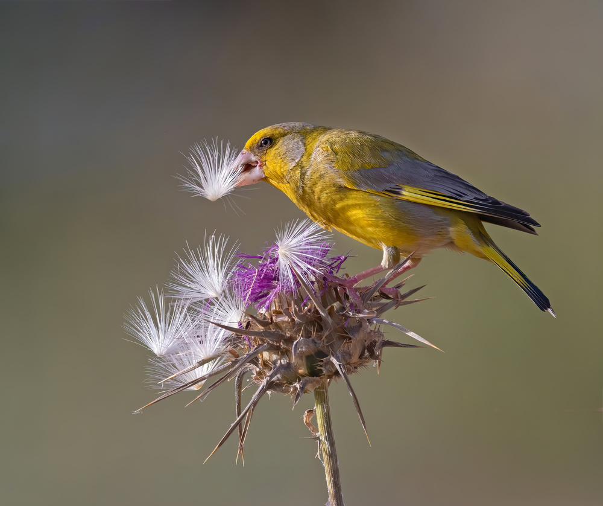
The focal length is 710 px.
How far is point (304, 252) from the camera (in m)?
0.27
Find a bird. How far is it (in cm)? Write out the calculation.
Location: (382, 195)
Edge pixels: (247, 142), (549, 301)
Span in the image = √((549 − 247)² + (301 − 142)²) = 341 px
Actual span ≈ 15.1 cm
Distance = focal length × actual span / span in the image = 710 × 15.1 / 341 = 31.4 cm
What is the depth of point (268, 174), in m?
0.33
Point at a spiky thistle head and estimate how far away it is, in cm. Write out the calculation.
Location: (286, 323)
Edge pixels: (155, 369), (416, 290)
Span in the image = √((416 − 155)² + (369 − 290)²) = 273 px
Actual span ≈ 10.4 cm
Distance = focal length × actual span / span in the image = 710 × 10.4 / 273 = 27.0 cm
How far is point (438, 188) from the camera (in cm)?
31.0
